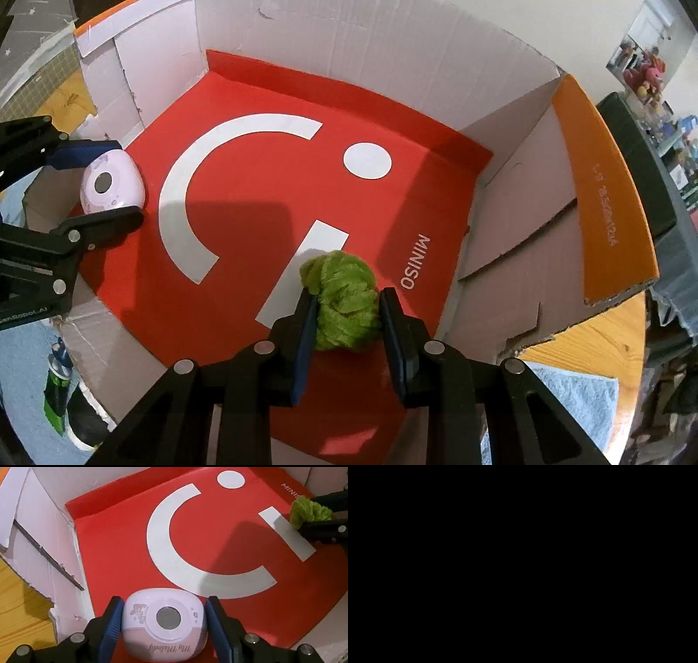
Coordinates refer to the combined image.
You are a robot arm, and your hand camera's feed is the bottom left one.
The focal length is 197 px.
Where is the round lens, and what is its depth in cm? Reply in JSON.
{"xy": [164, 625], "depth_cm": 10.0}
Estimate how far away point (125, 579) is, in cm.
15.6
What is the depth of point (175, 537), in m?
0.171
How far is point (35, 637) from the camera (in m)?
0.141
